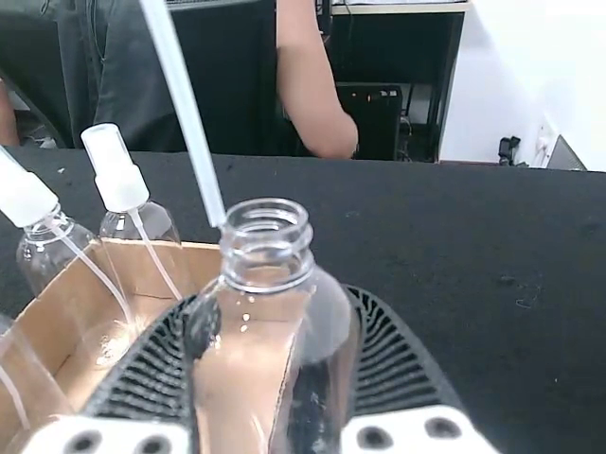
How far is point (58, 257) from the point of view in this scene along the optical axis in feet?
0.726

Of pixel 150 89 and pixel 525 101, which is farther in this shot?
pixel 525 101

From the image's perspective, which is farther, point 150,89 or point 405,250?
point 150,89

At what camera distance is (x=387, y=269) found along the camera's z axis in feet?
1.046

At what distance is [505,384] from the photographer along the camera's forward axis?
0.788ft

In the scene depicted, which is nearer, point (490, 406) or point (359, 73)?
point (490, 406)

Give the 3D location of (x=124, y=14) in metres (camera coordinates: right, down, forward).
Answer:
(-0.218, -0.264, 0.547)

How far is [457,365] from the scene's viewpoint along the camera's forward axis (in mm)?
252

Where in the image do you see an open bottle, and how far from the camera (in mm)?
(270, 285), 103 mm

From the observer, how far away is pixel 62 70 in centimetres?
60.3

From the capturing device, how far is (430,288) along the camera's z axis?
0.983 ft

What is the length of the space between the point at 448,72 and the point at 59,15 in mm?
1561

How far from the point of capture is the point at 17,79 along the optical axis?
652mm

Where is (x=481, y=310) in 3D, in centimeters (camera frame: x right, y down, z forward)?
(12.0, 5.7, 28.2)

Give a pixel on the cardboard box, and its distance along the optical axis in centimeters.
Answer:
(80,278), 23.8 centimeters

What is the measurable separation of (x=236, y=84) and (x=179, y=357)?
625 millimetres

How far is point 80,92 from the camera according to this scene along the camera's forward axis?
58.8 centimetres

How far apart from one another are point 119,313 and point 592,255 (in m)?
0.331

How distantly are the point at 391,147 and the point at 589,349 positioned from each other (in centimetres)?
172.8
